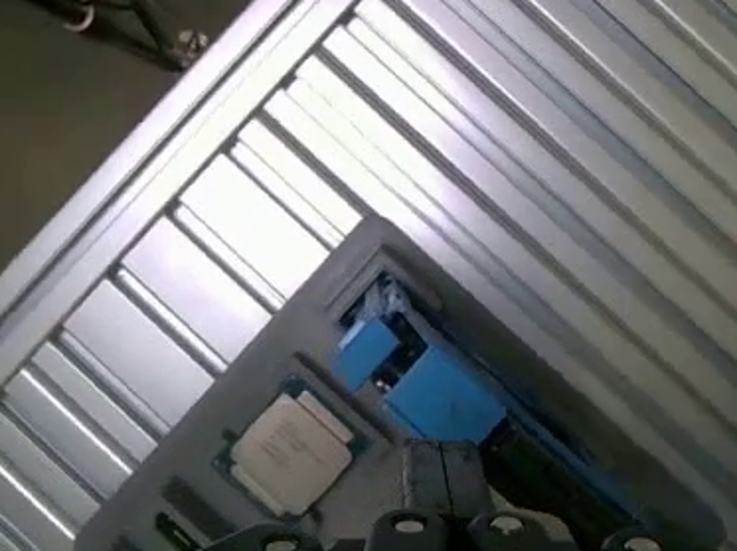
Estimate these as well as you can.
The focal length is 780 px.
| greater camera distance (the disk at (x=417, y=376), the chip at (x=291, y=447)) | chip |
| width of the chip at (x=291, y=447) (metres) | 0.050 |
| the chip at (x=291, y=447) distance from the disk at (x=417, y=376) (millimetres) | 158 |
